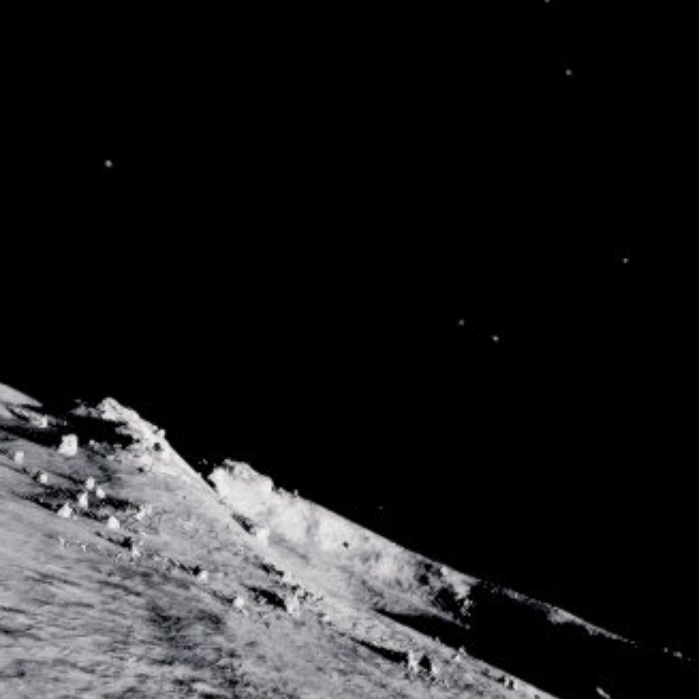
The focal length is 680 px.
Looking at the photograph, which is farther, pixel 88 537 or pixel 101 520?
pixel 101 520

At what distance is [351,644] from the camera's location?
54141 mm

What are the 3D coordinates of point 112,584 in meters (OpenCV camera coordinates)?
(-10.86, 10.87, 29.06)

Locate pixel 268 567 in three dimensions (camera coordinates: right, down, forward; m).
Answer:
(-9.17, 24.19, 72.36)

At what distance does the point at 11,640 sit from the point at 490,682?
7298 centimetres

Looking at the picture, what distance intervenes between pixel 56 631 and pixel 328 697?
14065 millimetres

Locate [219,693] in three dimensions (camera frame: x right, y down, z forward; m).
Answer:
(-3.72, 9.81, 18.22)

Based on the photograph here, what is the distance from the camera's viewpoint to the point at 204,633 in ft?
90.1

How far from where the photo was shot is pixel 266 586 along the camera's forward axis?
6357 centimetres

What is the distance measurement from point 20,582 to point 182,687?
6724 millimetres

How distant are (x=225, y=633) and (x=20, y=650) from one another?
19001mm

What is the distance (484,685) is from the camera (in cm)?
6996

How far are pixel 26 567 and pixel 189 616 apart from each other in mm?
9711

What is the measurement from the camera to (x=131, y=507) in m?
68.8

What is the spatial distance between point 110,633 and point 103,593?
24.4 feet

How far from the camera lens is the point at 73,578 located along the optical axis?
25604 mm

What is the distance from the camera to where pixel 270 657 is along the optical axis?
97.5ft

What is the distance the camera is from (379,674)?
4392 centimetres

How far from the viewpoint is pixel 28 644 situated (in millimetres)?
13562
